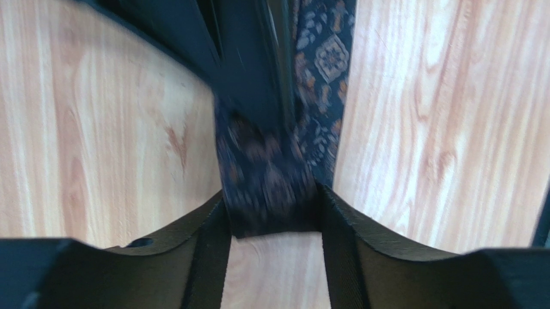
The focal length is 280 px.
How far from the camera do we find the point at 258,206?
13.0 cm

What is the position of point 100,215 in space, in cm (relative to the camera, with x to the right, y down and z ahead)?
(-10.6, 3.5, 16.5)

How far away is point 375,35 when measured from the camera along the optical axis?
0.139 metres

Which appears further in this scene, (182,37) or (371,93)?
(371,93)

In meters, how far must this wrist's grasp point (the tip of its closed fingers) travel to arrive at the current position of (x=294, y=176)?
0.023

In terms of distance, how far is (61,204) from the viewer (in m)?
0.164

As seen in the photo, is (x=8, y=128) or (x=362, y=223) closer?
(x=362, y=223)

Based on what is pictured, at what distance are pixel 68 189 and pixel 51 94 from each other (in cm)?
5.5

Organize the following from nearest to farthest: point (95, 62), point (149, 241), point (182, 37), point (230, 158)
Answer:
point (149, 241), point (182, 37), point (230, 158), point (95, 62)

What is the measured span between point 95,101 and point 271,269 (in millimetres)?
138

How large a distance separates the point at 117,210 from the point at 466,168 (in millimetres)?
200

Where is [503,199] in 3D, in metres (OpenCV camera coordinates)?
(0.125, 0.023, 0.153)

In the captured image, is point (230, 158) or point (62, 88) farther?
point (62, 88)

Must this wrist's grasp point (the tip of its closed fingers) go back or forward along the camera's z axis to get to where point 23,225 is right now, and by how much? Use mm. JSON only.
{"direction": "forward", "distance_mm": 19}

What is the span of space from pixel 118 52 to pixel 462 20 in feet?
0.574

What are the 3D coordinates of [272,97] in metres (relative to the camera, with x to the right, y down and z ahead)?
(-0.003, -0.023, 0.108)

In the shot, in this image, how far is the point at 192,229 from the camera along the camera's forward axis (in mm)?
87

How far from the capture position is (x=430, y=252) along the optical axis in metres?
0.068

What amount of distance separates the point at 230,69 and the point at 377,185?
0.331 ft

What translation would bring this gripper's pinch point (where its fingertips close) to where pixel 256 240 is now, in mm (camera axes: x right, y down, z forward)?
(-12, 30, 15)

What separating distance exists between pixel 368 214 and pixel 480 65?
96 millimetres

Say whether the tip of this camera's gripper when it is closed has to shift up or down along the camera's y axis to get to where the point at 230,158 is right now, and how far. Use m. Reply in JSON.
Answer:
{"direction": "up", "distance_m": 0.019}

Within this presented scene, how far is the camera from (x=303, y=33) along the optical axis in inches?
5.40

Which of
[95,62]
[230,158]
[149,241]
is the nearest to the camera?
[149,241]

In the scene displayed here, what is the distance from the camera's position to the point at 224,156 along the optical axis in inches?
4.95

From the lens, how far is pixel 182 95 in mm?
148

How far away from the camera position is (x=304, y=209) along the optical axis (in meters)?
0.136
